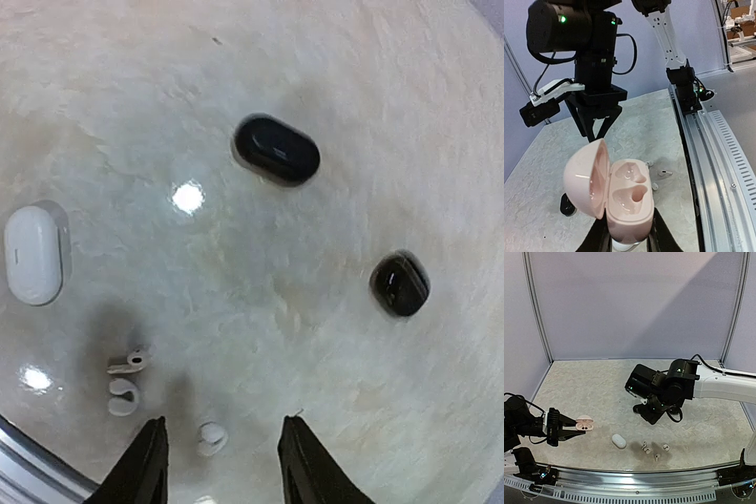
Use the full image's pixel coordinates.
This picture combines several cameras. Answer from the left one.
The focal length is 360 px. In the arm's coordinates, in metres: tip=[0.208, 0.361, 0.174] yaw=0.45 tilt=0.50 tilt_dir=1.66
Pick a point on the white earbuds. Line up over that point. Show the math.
White earbuds: pixel (212, 437)
Spot straight below the gripper: (180, 333)
Gap right in the picture ~ 0.021 m
Gap up in the picture ~ -0.083 m
Picture right, in the arm's axes = (cos(yaw), sin(yaw)) = (cos(0.45), sin(0.45)) = (0.900, 0.435)
Picture up, in the arm's axes = (-sin(yaw), cos(yaw)) = (-0.435, 0.900)
Move = gap right * picture right + gap up * picture up = 0.021 * (0.900, 0.435) + (-0.083) * (-0.435, 0.900) = (0.055, -0.066) m
Goal = tip + move = (0.208, 0.361) + (0.055, -0.066) = (0.263, 0.295) m
Distance to move = sqrt(0.055**2 + (-0.066)**2) = 0.086 m
Already lined up (within 0.02 m)? 0.086 >= 0.02, so no
